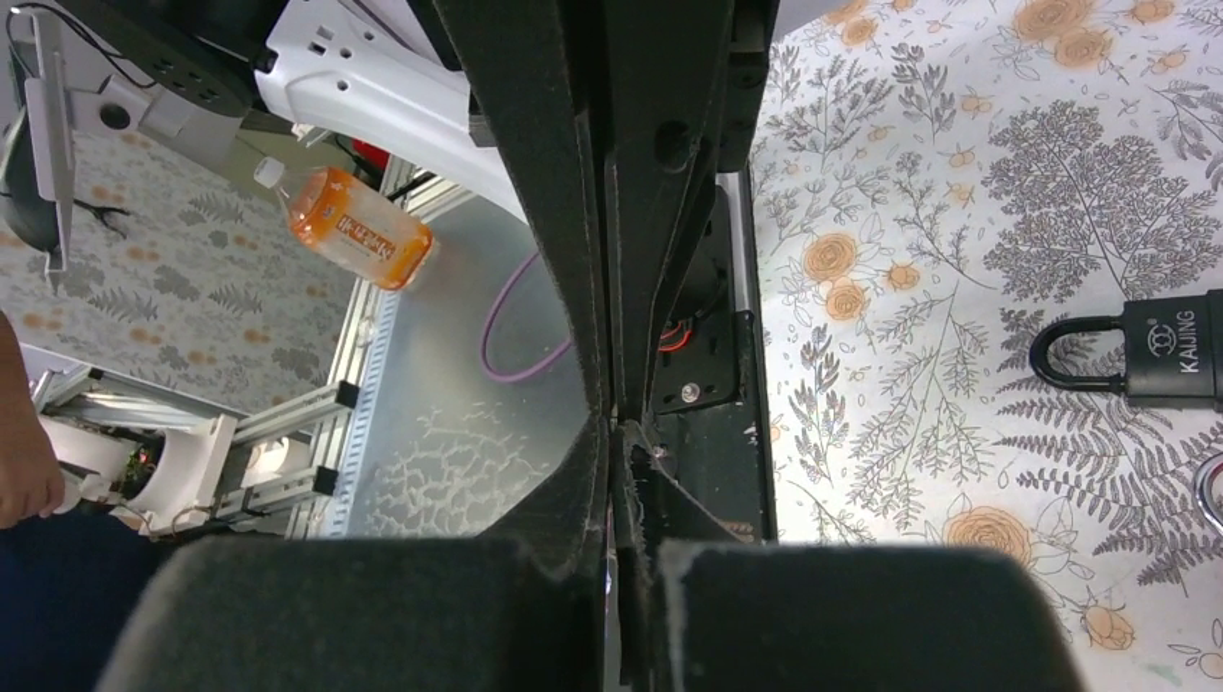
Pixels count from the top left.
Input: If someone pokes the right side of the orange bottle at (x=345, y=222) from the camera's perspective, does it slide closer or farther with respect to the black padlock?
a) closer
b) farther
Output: b
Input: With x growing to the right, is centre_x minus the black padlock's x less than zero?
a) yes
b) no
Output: a
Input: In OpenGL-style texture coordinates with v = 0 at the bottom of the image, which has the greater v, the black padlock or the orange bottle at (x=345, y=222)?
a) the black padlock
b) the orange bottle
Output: b
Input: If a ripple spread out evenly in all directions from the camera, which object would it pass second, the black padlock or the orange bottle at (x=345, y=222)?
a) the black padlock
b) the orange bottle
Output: b
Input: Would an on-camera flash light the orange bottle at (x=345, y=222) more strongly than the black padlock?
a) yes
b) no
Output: b
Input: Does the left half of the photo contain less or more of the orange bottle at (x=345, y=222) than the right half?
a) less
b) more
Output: b
